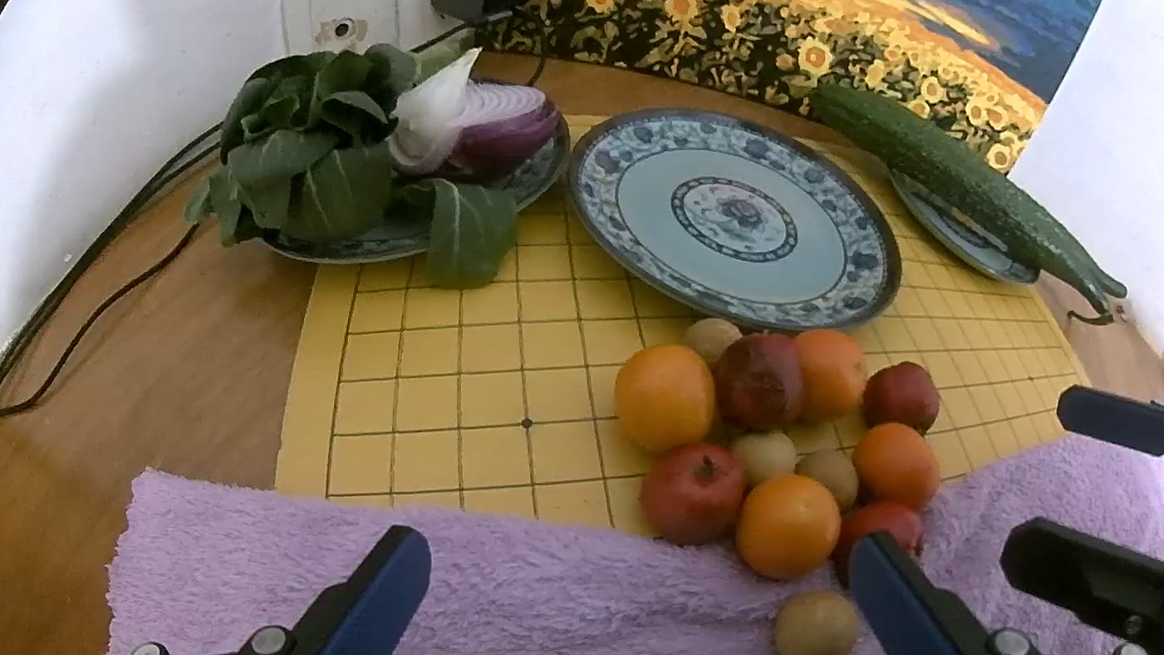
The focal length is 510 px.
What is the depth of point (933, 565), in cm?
15.2
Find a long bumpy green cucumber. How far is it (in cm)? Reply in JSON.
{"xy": [915, 146], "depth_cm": 27.3}
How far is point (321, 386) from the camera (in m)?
0.16
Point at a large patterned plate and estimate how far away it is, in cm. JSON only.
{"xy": [739, 222], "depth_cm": 24.5}
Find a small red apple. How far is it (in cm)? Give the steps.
Position in the image: (693, 488)
Opposite edges: (640, 494), (743, 494)
Apparent size = 743 - 640 = 103 px
Actual size ≈ 2.9 cm
Depth = focal length × actual size / apparent size = 510 × 2.9 / 103 = 14.4 cm
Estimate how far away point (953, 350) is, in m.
0.23
